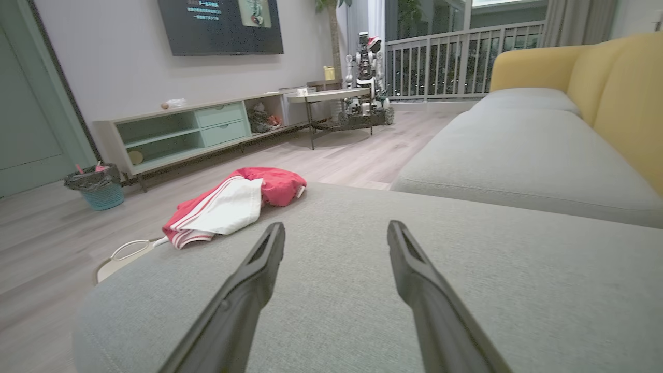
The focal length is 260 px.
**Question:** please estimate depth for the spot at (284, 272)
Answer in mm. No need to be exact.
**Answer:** 323 millimeters

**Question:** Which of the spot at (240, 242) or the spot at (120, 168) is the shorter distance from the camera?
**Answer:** the spot at (240, 242)

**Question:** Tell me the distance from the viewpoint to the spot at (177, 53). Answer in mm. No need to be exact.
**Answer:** 2018 millimeters

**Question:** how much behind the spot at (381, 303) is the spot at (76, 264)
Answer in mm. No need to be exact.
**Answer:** 851 millimeters

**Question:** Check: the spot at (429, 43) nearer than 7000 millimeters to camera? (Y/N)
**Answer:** Y

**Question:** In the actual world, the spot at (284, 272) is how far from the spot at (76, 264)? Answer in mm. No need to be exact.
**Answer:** 1360 millimeters

